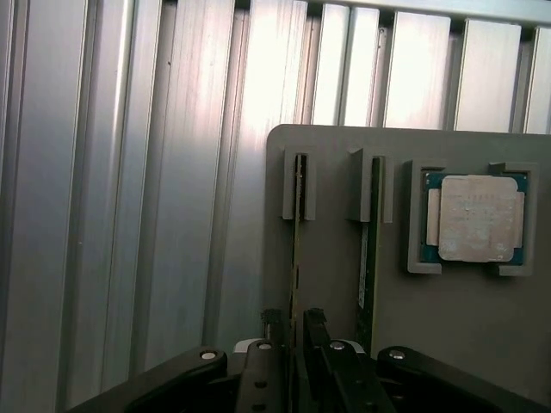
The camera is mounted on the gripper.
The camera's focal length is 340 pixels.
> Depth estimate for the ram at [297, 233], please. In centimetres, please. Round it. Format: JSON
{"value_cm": 16}
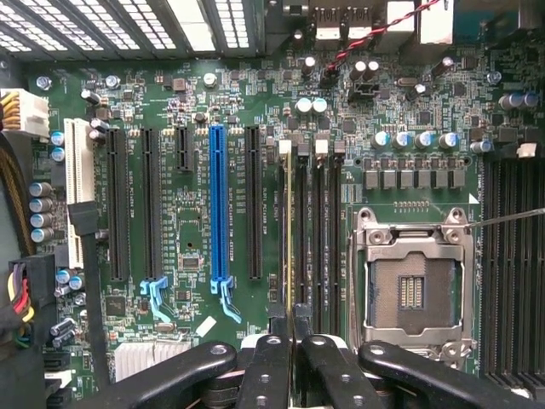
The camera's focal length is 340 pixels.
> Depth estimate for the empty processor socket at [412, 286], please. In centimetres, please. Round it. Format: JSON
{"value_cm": 20}
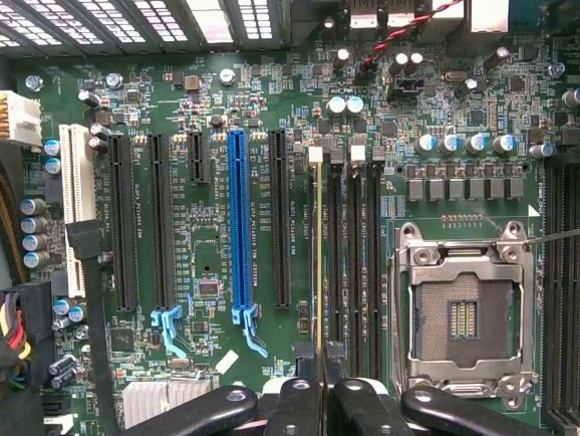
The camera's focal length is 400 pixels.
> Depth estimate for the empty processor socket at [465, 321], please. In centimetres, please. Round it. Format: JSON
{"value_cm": 21}
